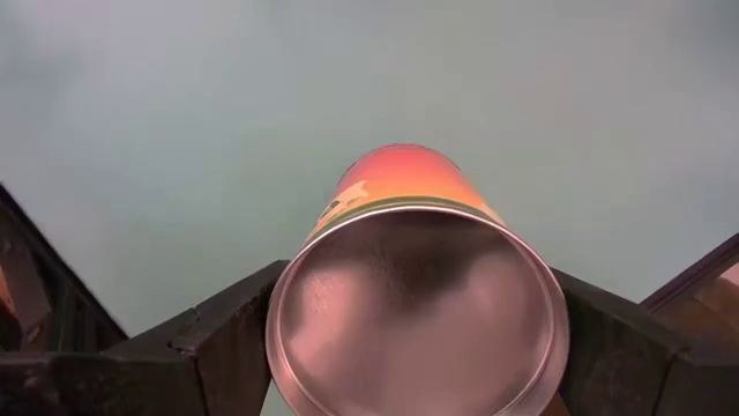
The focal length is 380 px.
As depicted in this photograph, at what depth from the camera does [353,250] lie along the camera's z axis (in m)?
0.09

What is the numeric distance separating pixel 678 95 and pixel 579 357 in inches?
10.55

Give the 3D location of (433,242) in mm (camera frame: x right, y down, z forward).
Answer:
(15, 7, 91)

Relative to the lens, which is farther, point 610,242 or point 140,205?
point 610,242

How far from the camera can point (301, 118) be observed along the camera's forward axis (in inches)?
9.33

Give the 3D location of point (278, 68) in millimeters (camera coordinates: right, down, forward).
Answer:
(-59, -89, 233)

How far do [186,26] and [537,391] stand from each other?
0.26m

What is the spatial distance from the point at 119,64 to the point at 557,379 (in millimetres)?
272

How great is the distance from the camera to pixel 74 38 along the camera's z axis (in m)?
0.22

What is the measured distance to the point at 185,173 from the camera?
23.4cm

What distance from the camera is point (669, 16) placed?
250 millimetres

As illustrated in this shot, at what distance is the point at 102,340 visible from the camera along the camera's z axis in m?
0.22

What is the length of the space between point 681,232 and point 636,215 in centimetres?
3.8

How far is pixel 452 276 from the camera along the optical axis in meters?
0.09

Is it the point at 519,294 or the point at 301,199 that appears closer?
the point at 519,294

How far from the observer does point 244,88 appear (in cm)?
23.2

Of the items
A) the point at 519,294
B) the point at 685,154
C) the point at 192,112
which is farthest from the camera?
the point at 685,154

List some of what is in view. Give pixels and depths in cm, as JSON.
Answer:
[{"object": "orange-red can", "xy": [417, 277], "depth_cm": 9.3}]
